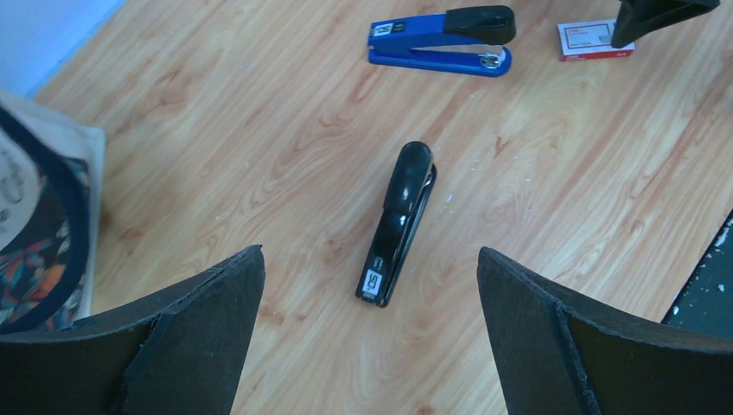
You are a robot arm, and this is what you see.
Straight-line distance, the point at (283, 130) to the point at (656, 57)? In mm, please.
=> It's about 398 mm.
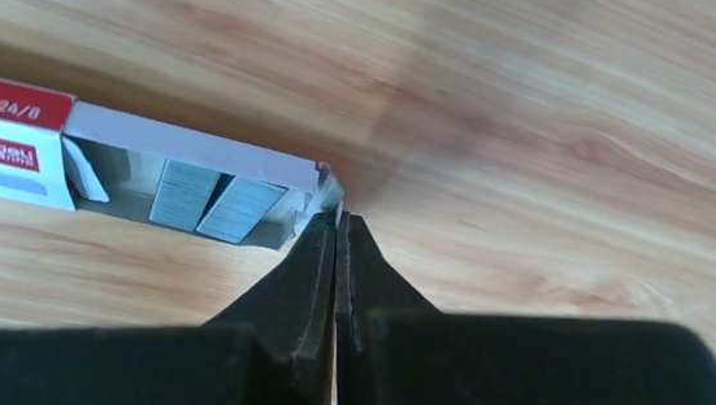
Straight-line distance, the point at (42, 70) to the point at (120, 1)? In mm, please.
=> It's about 29 mm.
